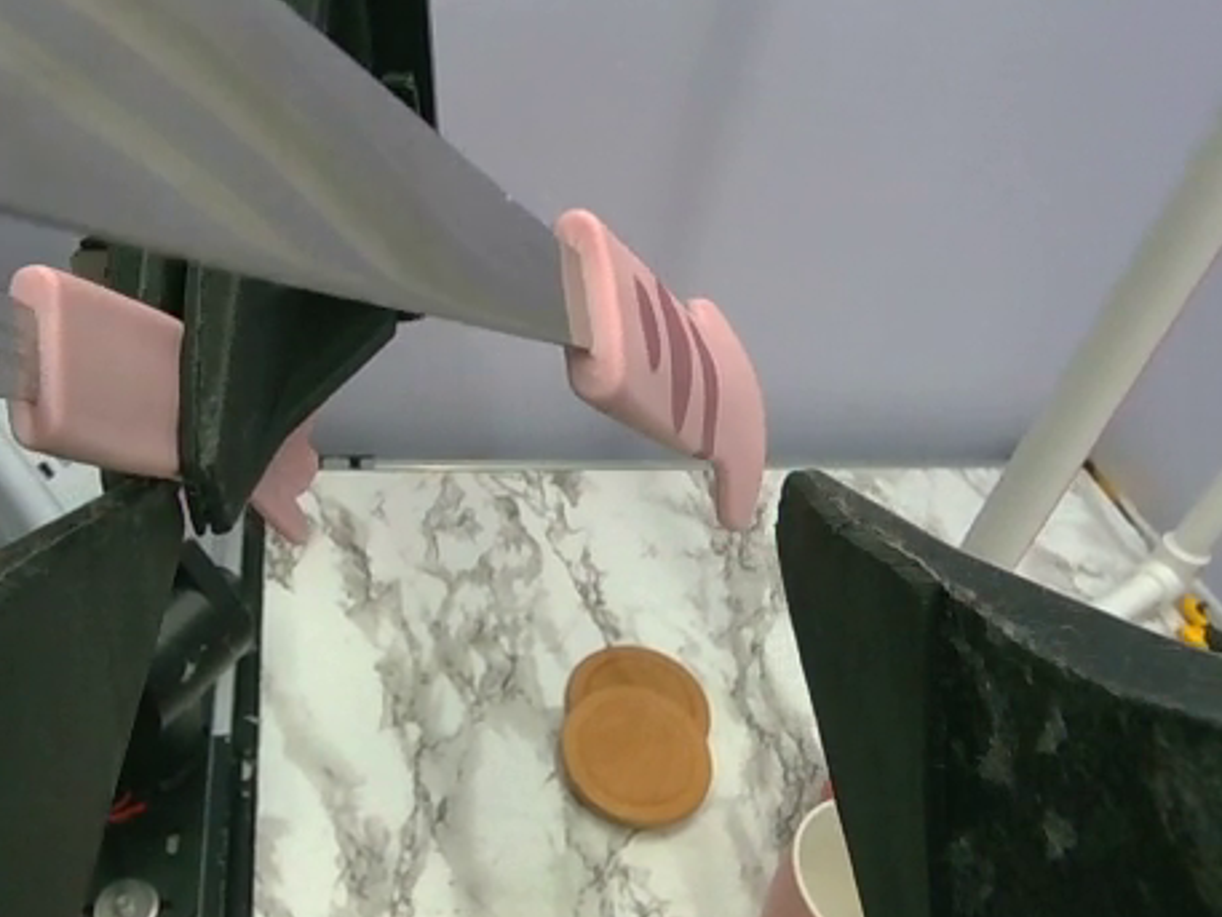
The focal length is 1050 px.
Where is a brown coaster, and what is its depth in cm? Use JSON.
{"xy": [640, 768], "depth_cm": 60.5}
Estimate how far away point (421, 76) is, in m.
0.21
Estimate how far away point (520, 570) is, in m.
0.74
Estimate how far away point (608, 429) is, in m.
0.87
